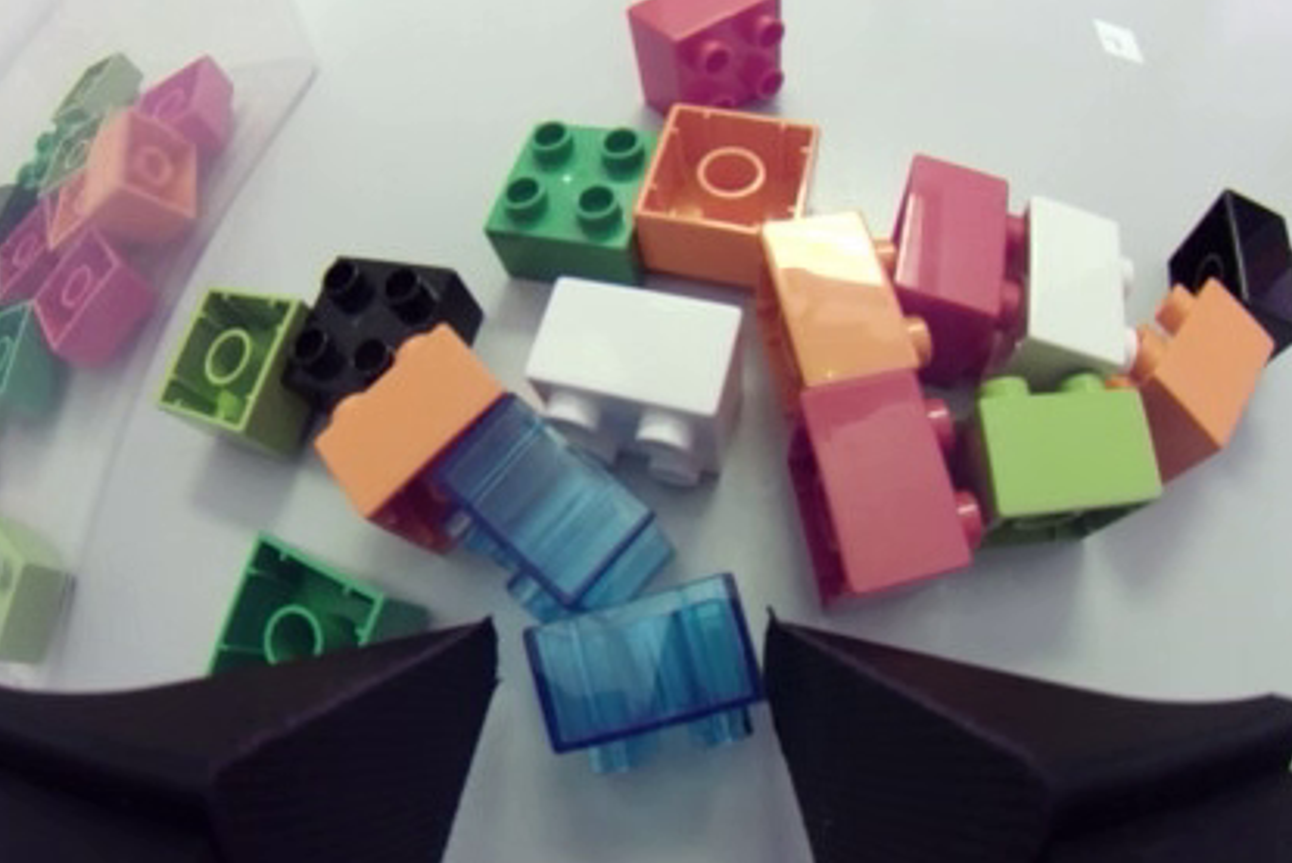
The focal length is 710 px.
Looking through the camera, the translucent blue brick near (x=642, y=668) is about 10.2 cm away.
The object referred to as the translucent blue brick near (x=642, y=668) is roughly 3.3 cm long.
